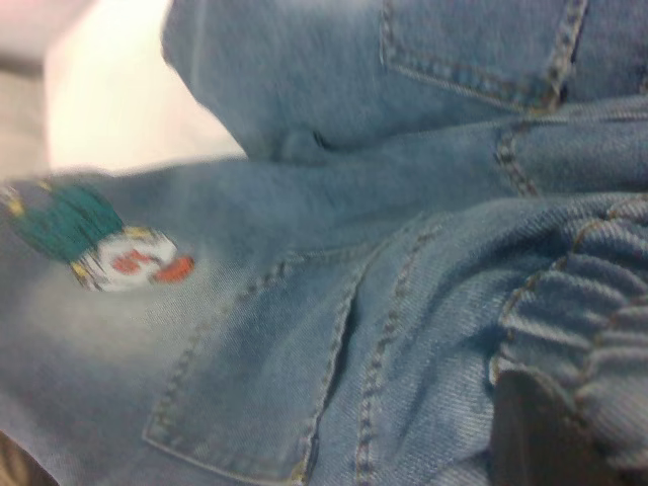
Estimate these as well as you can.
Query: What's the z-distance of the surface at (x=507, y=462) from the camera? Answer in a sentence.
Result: It's roughly 3.6 in from the lens.
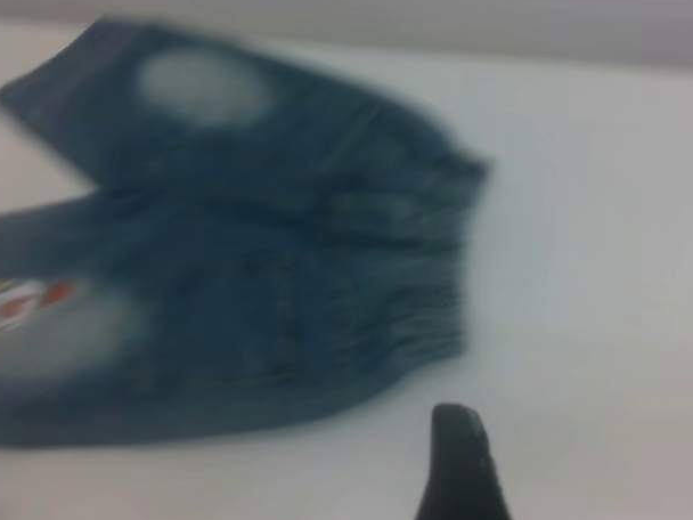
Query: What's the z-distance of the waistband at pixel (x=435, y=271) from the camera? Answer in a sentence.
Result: It's roughly 21.2 in from the lens.
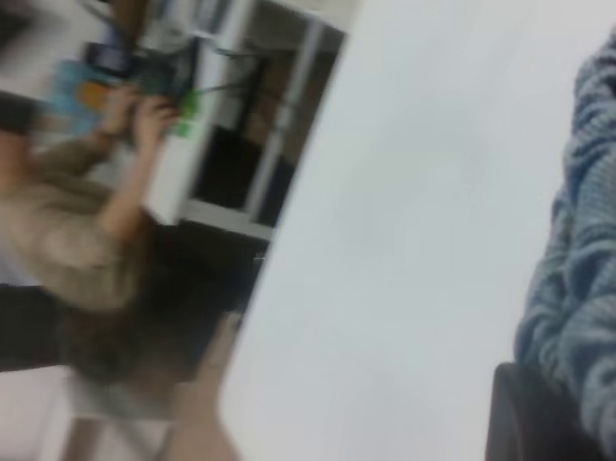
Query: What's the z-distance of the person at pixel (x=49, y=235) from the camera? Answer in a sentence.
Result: It's roughly 69.2 in from the lens.
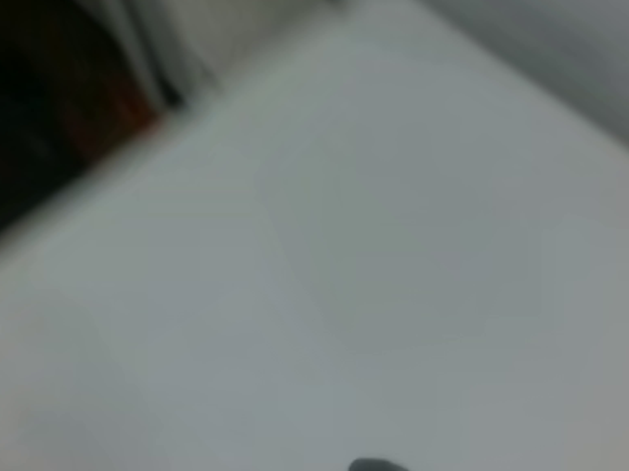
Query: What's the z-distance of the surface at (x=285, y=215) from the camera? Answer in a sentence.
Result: It's roughly 33.4 in from the lens.
